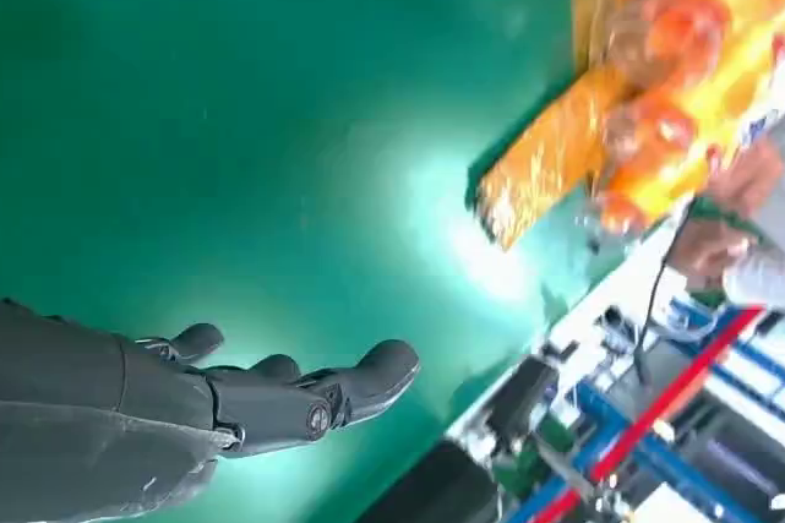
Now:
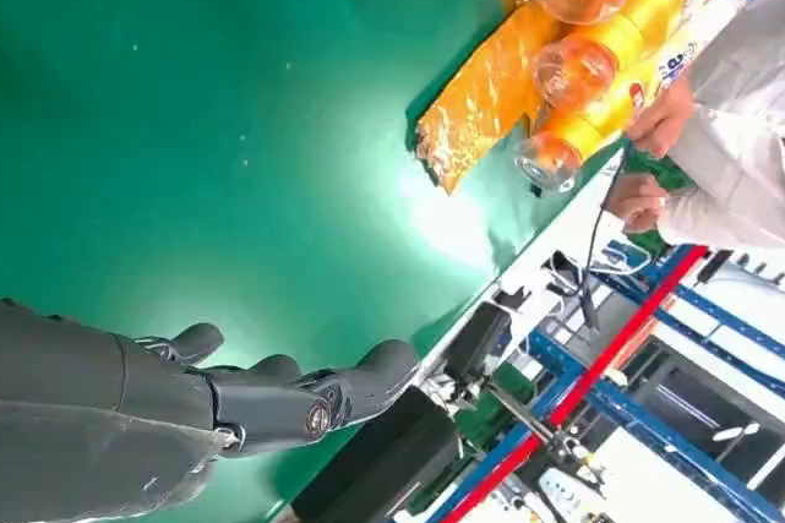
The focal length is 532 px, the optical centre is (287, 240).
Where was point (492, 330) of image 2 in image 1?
[539, 385]
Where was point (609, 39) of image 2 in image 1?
[690, 103]
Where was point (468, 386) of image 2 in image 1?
[511, 442]
